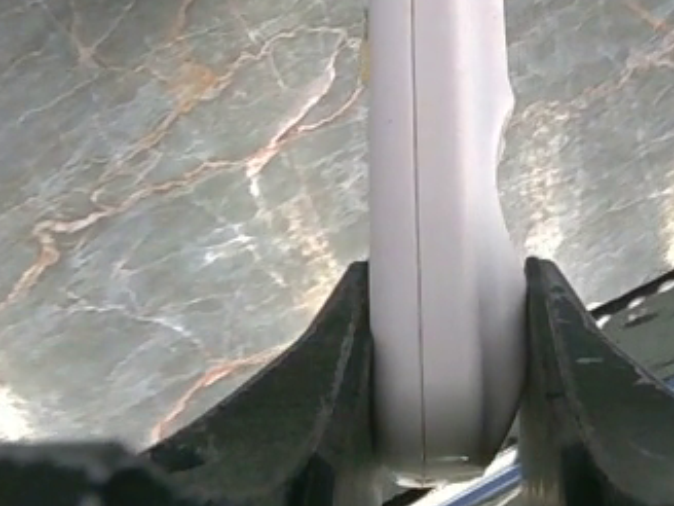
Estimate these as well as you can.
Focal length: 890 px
**What is the distance between the camera and the spot at pixel (327,134)? In centimeters, please.**
approximately 22.1 cm

**What is the distance between the camera and the spot at pixel (340,171)? In centimeters, please.**
approximately 22.9 cm

**What is the distance between the camera and the spot at pixel (214,177)? In centimeters, please.**
approximately 21.5 cm

**What is the distance between the camera and the spot at pixel (508,412)? In centimeters, please.**
approximately 11.0 cm

**What is the distance between the camera and the spot at pixel (64,233)? In centimeters, please.**
approximately 20.8 cm

**What is the distance between the camera and the spot at pixel (338,38)? In centimeters, please.**
approximately 20.5 cm

**Estimate depth: the spot at pixel (559,350). In centimeters, please.**
approximately 10.1 cm

**Any idea how far the spot at pixel (214,177) is from the spot at pixel (340,171)? In centimeters, please.**
approximately 3.3 cm

